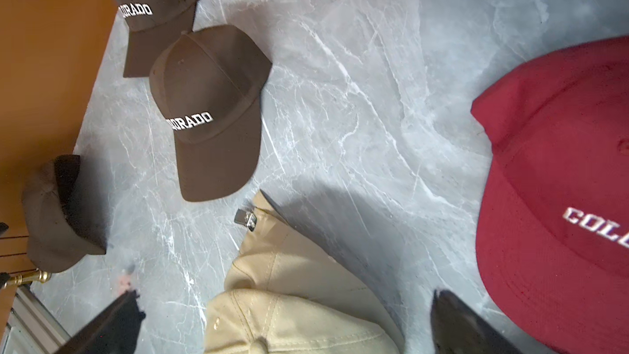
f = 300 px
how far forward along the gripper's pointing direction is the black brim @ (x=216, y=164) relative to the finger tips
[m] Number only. 0.29
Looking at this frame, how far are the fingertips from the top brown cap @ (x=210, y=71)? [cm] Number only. 31
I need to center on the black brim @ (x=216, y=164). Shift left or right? left
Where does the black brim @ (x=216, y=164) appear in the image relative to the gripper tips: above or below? above
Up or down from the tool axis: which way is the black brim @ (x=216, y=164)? down
